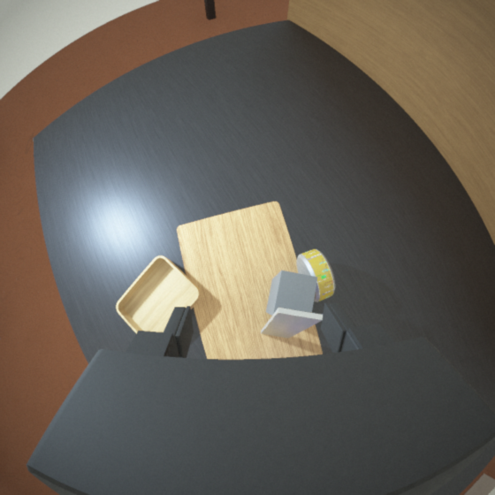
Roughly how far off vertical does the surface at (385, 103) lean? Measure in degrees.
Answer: 90
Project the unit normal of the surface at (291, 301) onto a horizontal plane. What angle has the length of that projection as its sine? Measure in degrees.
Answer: 0
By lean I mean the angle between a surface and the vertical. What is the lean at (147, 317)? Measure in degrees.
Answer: 90
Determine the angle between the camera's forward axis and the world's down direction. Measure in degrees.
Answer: 13
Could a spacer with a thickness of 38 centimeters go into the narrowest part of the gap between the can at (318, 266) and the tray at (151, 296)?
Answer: No.
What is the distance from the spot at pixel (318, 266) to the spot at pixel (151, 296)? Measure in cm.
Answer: 30
